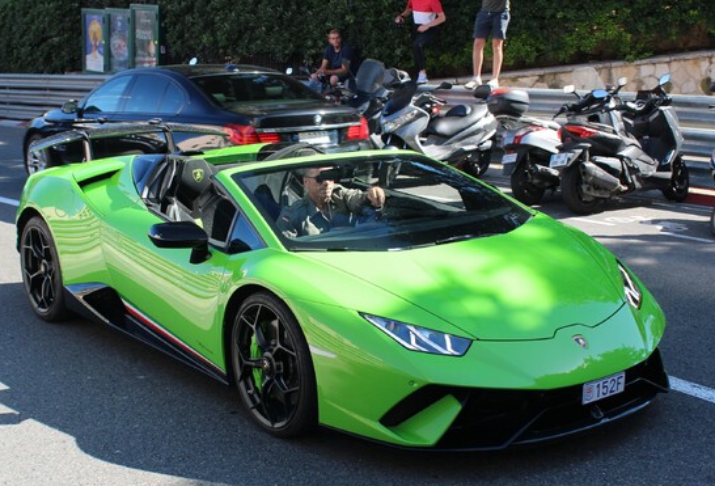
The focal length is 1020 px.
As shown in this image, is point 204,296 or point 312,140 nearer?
point 204,296

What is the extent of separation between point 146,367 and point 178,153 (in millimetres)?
1291

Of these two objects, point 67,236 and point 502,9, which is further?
point 502,9

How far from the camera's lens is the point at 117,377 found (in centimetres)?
570

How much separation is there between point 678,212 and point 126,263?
21.0 feet

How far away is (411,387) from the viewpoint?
4016 millimetres

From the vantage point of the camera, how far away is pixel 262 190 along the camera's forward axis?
5.29m

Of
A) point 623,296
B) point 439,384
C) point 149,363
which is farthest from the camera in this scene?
point 149,363

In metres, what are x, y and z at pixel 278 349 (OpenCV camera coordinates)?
(-0.36, 0.48, 4.60)

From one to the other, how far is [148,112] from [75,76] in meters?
12.6

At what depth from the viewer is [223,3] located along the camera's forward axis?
2211 cm

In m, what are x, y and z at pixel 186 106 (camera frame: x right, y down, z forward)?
(-1.80, -1.43, 10.72)

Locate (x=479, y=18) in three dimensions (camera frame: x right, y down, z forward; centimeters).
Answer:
(187, -342, 1566)

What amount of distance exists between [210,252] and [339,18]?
14208 millimetres

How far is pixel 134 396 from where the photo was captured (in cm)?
539

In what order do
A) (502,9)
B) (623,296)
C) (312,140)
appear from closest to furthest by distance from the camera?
(623,296)
(312,140)
(502,9)

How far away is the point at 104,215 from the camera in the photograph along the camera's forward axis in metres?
6.08

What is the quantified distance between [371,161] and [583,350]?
1.92 m

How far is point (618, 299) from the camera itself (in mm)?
4688

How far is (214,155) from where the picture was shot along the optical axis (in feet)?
19.8

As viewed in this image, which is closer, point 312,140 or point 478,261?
point 478,261

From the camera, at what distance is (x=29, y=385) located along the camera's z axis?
5606 mm

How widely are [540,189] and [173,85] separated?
13.4 feet
